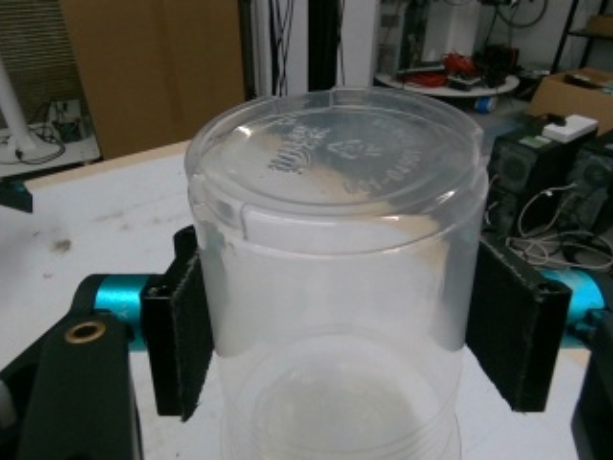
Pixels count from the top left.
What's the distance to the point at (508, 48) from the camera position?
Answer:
9.0 feet
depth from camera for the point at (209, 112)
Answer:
6.9 feet
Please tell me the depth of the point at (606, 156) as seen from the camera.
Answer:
4.5 feet
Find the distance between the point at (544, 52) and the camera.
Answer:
9.5 feet
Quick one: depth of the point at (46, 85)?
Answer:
9.0 feet
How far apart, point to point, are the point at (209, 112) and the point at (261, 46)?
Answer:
1.3 feet
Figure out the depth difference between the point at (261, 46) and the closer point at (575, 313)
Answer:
6.4 feet
